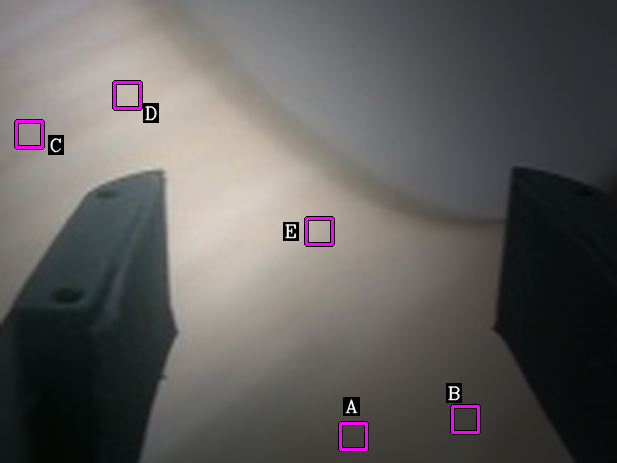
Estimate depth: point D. 7.3 inches
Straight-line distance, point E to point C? 2.8 inches
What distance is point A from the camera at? 5.8 inches
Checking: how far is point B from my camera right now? 6.1 inches
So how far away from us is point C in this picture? 6.9 inches
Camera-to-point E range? 6.8 inches
